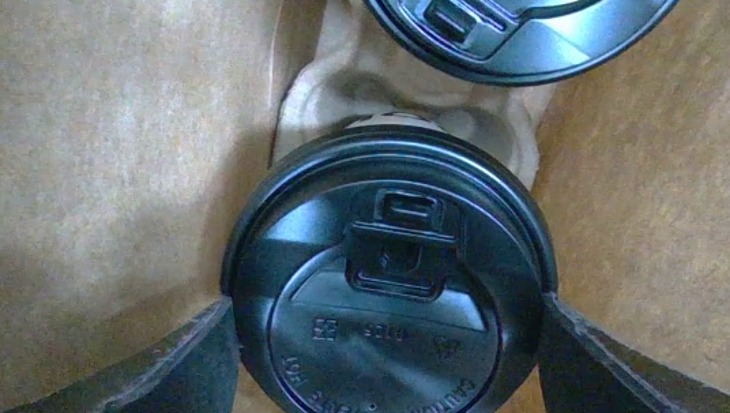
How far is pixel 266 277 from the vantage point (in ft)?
0.460

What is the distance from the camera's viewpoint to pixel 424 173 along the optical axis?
13.4 cm

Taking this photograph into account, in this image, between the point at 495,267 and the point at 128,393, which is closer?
the point at 128,393

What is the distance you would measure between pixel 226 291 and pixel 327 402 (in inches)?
1.51

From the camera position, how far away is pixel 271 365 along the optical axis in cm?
12.3

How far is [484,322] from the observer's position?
138 mm

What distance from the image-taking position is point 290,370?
14.6 cm

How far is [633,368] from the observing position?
84 millimetres

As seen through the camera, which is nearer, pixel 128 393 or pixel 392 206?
pixel 128 393

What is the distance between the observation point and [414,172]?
0.440 feet

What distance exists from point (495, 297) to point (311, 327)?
0.147 feet

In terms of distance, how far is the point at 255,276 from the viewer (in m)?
0.140

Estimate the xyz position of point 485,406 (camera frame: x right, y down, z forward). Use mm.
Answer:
(30, 50, 143)

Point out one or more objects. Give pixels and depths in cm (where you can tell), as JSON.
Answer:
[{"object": "takeout coffee", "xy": [387, 306], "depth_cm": 14.0}, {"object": "pulp holder", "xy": [319, 94]}]

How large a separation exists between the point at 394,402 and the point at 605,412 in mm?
78

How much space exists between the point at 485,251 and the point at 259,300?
0.180ft

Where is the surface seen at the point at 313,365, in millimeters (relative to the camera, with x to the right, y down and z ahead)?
(-13, 40, 146)
